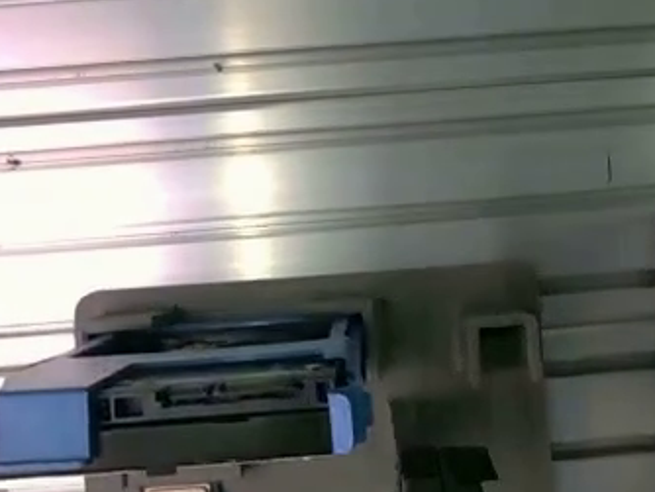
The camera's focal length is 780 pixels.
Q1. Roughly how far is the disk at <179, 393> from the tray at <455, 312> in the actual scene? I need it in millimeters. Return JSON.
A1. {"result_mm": 175}

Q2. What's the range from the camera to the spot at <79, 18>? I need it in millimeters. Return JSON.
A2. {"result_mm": 380}

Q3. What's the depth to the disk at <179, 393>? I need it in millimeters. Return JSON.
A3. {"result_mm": 225}

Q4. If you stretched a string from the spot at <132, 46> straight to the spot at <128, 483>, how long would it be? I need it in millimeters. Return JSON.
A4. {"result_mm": 204}

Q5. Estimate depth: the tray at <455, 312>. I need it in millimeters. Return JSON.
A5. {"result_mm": 367}

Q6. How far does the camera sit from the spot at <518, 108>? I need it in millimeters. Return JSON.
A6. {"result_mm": 368}

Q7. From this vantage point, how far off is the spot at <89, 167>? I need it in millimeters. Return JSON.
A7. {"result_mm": 382}

